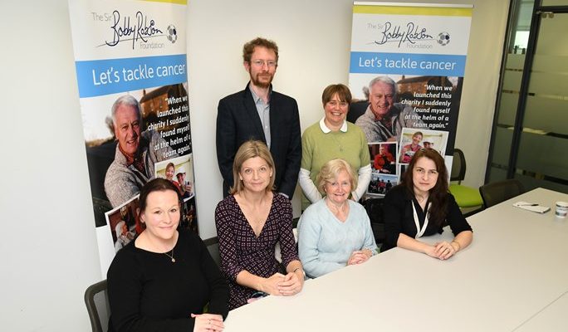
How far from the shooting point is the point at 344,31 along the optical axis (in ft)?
14.2

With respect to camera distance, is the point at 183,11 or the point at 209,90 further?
the point at 209,90

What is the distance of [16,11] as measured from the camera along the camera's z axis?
2.37m

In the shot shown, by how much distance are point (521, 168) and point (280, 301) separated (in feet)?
15.7

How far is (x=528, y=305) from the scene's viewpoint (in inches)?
81.4

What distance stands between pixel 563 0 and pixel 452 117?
2.12 m

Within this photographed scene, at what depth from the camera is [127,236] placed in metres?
2.67

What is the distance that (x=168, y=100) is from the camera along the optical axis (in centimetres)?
289

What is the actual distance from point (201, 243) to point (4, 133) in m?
1.30

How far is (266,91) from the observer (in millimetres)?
3275

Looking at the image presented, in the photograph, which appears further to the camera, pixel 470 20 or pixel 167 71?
pixel 470 20

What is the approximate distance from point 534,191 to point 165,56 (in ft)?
10.8

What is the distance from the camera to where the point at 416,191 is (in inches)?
110

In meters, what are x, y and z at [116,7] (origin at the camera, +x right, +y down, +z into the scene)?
(-0.92, -0.87, 2.39)

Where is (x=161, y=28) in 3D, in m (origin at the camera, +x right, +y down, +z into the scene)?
(-0.77, -0.86, 2.72)

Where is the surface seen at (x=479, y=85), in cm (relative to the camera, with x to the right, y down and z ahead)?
(244, -100, 542)

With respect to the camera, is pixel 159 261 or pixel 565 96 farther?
pixel 565 96

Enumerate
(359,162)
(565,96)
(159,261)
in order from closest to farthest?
(159,261)
(359,162)
(565,96)

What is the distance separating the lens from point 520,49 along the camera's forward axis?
530cm

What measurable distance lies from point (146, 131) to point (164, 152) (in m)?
0.21

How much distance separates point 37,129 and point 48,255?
798 millimetres

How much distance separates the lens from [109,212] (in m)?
2.53

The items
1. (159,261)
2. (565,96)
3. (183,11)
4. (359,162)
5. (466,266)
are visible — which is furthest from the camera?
(565,96)
